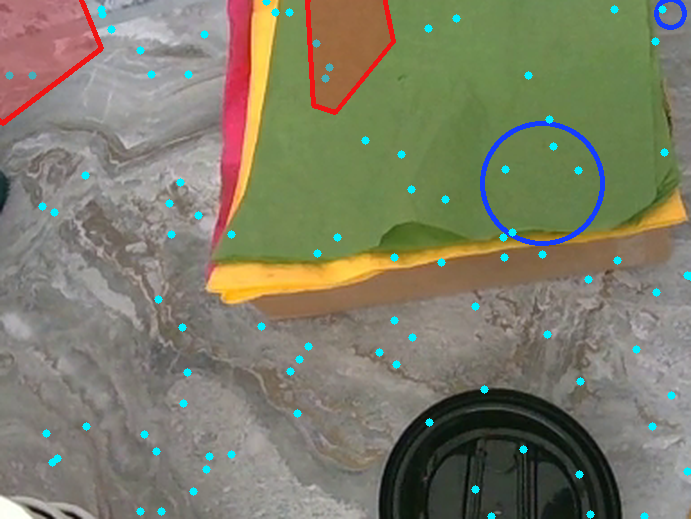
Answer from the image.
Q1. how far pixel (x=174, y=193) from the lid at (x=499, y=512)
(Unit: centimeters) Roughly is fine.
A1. Approximately 28 cm

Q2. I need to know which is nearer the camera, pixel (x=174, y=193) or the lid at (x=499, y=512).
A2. The lid at (x=499, y=512)

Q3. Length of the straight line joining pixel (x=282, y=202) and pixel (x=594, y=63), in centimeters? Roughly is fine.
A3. Approximately 15 cm

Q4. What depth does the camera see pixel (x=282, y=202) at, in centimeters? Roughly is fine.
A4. Approximately 34 cm

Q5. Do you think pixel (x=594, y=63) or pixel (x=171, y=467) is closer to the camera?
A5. Pixel (x=594, y=63)

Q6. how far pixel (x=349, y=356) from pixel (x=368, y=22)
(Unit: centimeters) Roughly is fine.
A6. Approximately 18 cm

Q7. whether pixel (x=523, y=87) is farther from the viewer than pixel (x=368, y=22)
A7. No

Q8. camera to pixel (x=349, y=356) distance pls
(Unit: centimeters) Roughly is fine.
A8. Approximately 36 cm

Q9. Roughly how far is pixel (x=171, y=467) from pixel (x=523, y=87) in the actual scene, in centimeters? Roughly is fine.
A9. Approximately 26 cm

